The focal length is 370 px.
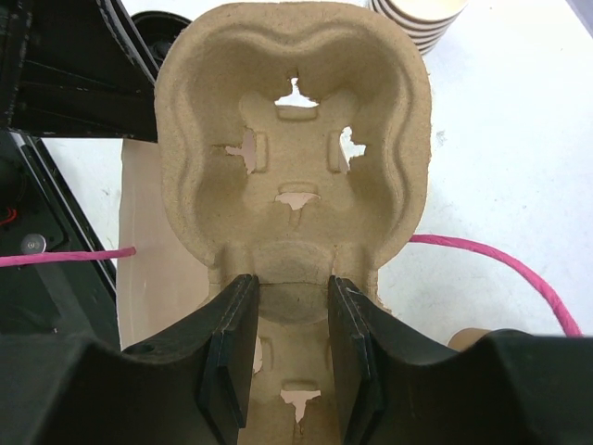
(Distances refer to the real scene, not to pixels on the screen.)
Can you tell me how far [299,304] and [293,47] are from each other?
0.320ft

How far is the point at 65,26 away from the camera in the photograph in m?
0.14

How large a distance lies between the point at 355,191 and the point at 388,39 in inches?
2.47

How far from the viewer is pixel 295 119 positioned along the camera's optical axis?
0.546 feet

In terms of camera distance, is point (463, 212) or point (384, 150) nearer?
point (384, 150)

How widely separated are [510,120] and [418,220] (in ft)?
1.44

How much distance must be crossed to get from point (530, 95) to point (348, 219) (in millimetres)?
470

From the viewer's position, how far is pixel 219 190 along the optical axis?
0.16m

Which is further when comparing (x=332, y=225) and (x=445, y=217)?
(x=445, y=217)

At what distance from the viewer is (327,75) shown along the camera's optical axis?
0.15 meters

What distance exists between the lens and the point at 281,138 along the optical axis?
0.558 ft

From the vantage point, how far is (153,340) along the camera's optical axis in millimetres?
78

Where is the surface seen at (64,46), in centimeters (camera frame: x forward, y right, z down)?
(14.2, -9.1, -6.9)

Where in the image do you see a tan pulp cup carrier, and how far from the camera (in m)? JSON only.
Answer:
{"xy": [296, 139], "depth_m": 0.170}

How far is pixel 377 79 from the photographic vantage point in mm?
138

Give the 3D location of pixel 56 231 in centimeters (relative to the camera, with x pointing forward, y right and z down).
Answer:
(44.2, -29.2, 1.2)

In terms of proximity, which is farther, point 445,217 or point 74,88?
point 445,217

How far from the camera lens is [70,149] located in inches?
18.02
